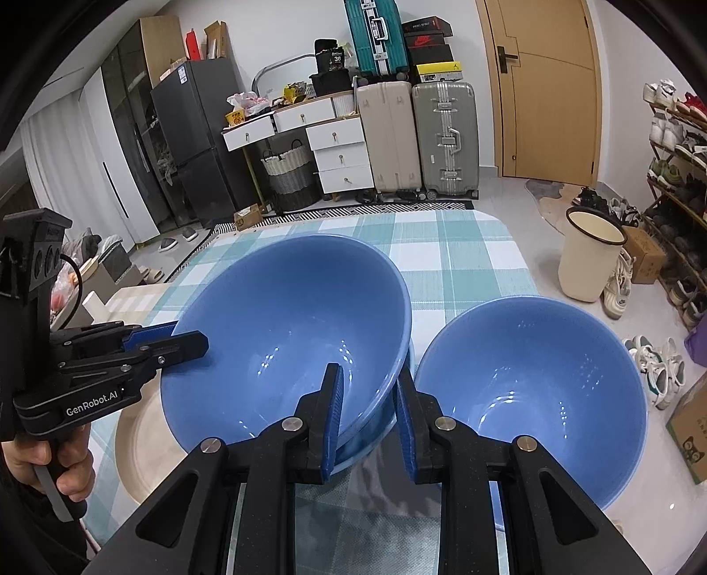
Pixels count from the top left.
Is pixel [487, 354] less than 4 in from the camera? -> no
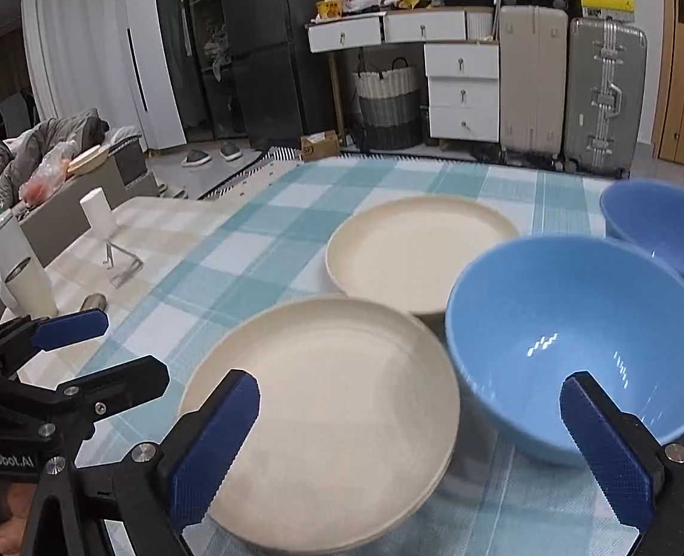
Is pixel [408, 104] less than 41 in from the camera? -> no
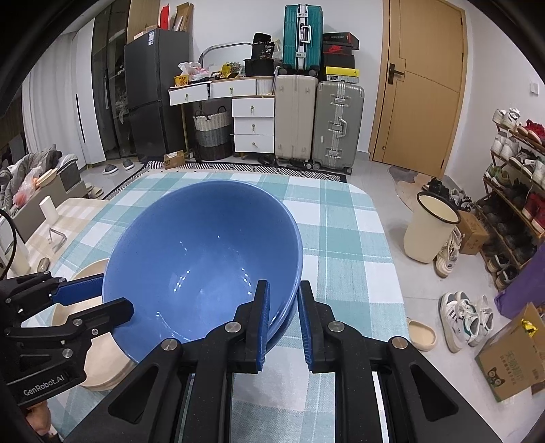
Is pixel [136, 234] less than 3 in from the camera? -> no
